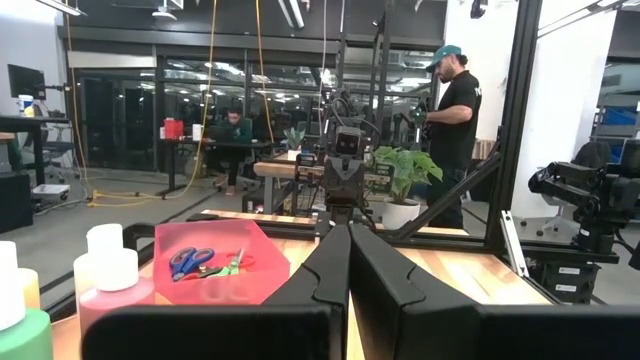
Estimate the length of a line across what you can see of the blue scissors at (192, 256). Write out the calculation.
Actual size ≈ 7.6 cm
Opposite edges: (171, 269), (207, 248)
Apparent size = √((207 - 171)² + (269 - 248)²) = 42 px
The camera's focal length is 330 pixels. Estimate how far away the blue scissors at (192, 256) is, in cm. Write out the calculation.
Distance from the camera = focal length × actual size / apparent size = 330 × 7.6 / 42 = 59.7 cm
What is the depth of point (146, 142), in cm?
455.1
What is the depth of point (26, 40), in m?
3.799
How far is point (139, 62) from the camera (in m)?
4.409
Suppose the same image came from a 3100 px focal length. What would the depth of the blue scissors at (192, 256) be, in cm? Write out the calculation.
Distance from the camera = focal length × actual size / apparent size = 3100 × 7.6 / 42 = 561.0 cm
